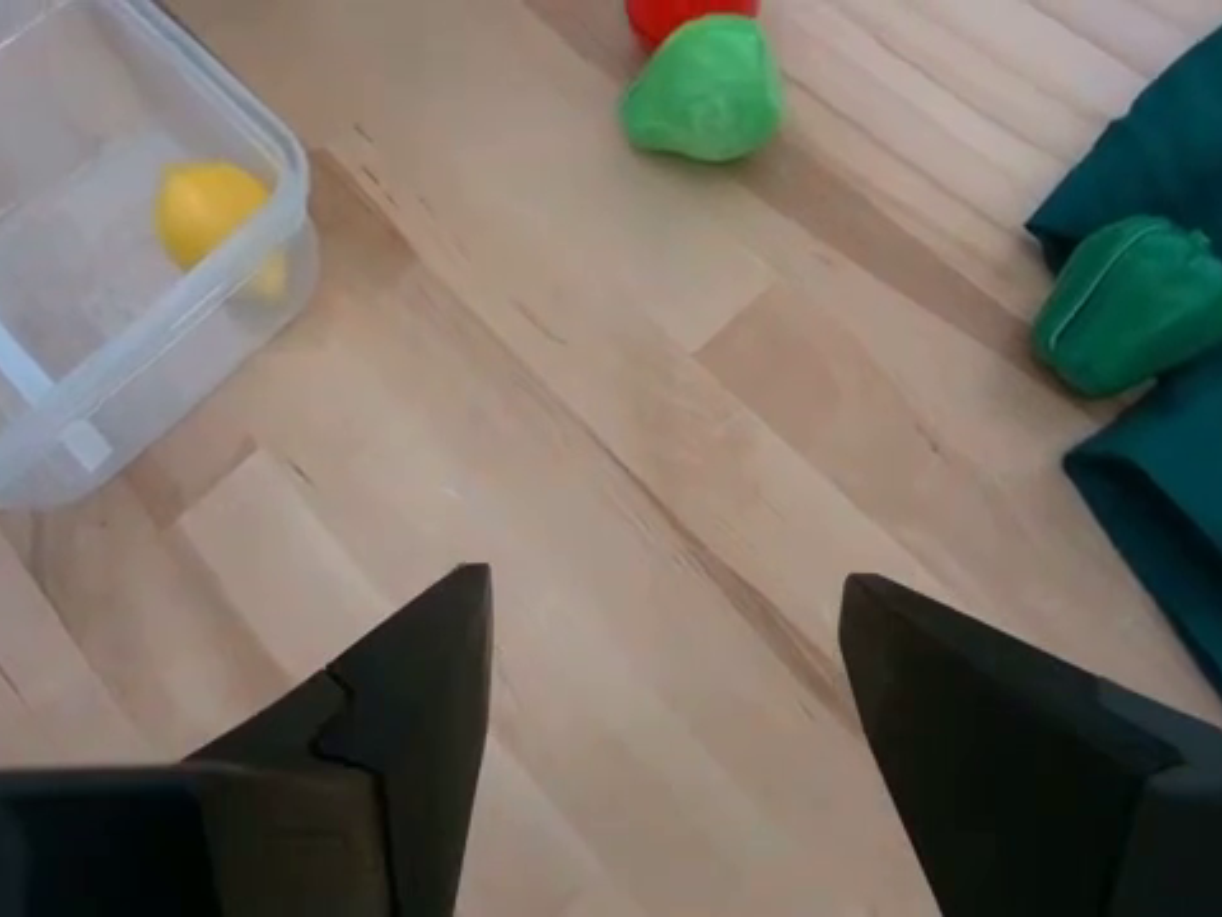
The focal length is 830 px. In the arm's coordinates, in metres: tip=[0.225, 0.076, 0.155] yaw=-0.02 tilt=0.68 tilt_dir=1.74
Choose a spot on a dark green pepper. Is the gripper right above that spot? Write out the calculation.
Dark green pepper: pixel (1139, 309)
Where the gripper would land: (694, 682)
Error right in the picture ≈ 0.141 m
Error up in the picture ≈ 0.108 m
Picture right, in the arm's axes = (cos(yaw), sin(yaw)) = (cos(-0.02), sin(-0.02)) = (1.000, -0.020)
Picture up, in the arm's axes = (-sin(yaw), cos(yaw)) = (0.020, 1.000)
Move = error right × picture right + error up × picture up = 0.141 × (1.000, -0.020) + 0.108 × (0.020, 1.000) = (0.143, 0.105) m
New position = tip + move = (0.225, 0.076) + (0.143, 0.105) = (0.368, 0.181) m
Distance to move = √(0.143² + 0.105²) = 0.177 m
Lined up (within 0.02 m)? 0.177 ≥ 0.02, so no
